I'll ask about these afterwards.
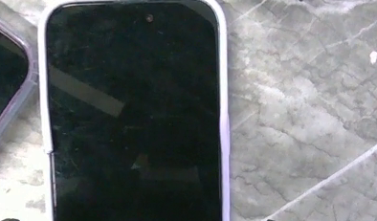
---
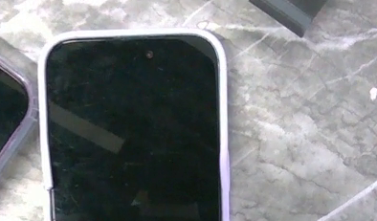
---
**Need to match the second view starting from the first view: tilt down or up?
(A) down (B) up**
B

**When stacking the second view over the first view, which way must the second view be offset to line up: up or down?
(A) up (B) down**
A

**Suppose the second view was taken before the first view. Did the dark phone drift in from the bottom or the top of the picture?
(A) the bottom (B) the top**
A

